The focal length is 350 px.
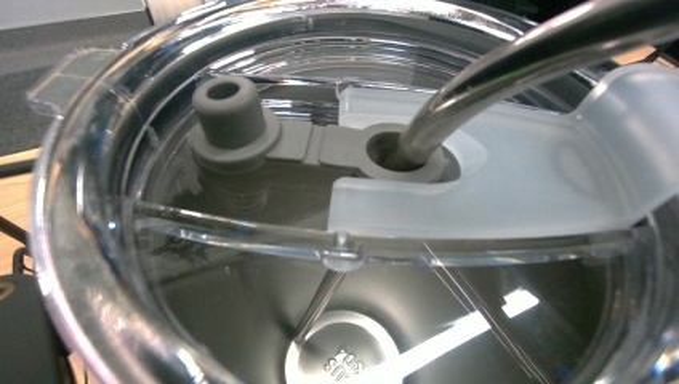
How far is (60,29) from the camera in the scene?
1302 millimetres

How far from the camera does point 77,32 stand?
132.0 cm

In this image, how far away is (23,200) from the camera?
22.6cm

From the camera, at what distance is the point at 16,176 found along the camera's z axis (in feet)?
0.772

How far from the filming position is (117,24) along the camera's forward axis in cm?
134.9

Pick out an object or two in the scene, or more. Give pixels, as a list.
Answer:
- lid [241,232]
- grey stopper [233,120]
- metal straw [513,72]

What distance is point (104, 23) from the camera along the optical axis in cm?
133.2

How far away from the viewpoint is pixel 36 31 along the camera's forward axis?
1.284 m

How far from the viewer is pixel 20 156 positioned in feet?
0.816
